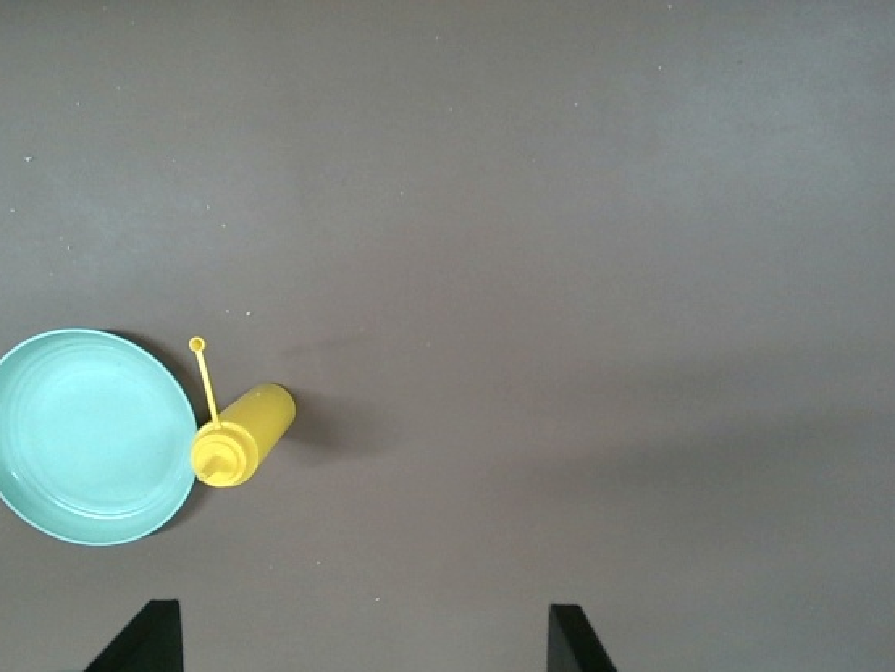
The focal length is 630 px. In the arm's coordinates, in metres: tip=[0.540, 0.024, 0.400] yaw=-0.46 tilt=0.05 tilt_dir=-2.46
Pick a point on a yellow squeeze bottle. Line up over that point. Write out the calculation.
Yellow squeeze bottle: at (235, 443)
Going straight down, the gripper lands at: (406, 383)
Gap right in the picture ~ -0.113 m
Gap up in the picture ~ -0.018 m
Picture right, in the arm's axes = (cos(yaw), sin(yaw)) = (cos(-0.46), sin(-0.46)) = (0.896, -0.444)
Picture up, in the arm's axes = (-sin(yaw), cos(yaw)) = (0.444, 0.896)
Move = gap right * picture right + gap up * picture up = -0.113 * (0.896, -0.444) + (-0.018) * (0.444, 0.896) = (-0.109, 0.034) m
Target = tip + move = (0.540, 0.024) + (-0.109, 0.034) = (0.431, 0.058) m
Distance to move = sqrt((-0.109)**2 + 0.034**2) = 0.114 m
Already lined up (within 0.02 m)? 0.114 >= 0.02, so no
